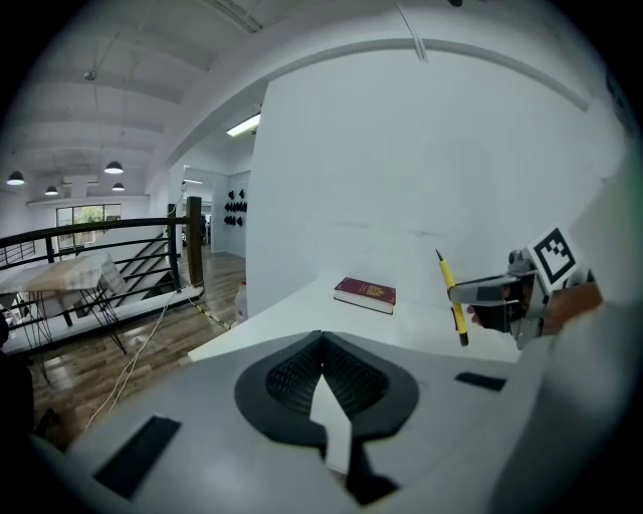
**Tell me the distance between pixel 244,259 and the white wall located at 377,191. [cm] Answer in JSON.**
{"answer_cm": 400.9}

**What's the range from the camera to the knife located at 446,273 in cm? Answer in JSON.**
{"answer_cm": 19.8}

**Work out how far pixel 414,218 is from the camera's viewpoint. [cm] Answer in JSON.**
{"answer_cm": 54.6}

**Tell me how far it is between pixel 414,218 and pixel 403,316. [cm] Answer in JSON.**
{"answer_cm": 38.2}

